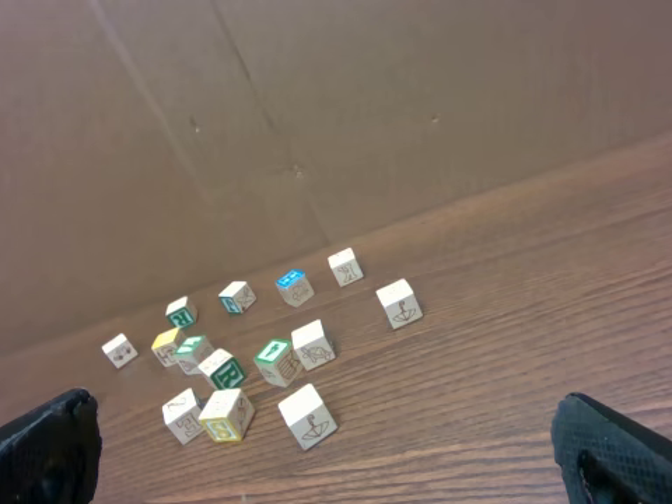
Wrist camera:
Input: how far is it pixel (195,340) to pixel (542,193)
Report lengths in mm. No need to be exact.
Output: 426 mm
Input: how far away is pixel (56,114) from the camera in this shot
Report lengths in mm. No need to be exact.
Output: 621 mm
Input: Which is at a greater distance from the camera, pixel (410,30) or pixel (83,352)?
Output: Pixel (83,352)
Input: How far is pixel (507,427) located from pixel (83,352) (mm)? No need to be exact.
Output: 648 mm
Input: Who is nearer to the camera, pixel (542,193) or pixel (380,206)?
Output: Pixel (542,193)
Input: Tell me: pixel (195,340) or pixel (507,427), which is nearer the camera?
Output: Pixel (507,427)
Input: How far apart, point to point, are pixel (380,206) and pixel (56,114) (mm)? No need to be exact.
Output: 463 mm
